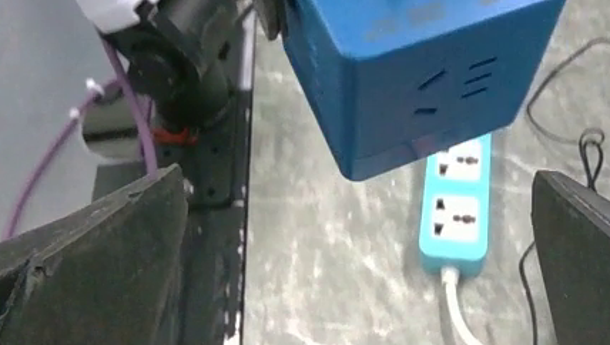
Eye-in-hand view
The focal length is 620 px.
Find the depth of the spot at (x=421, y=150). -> 17.1 cm
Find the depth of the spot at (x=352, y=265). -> 47.6 cm
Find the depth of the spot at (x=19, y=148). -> 57.0 cm
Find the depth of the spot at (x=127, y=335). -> 12.8 cm
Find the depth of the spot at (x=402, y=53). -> 13.4 cm
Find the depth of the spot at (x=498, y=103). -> 16.4 cm
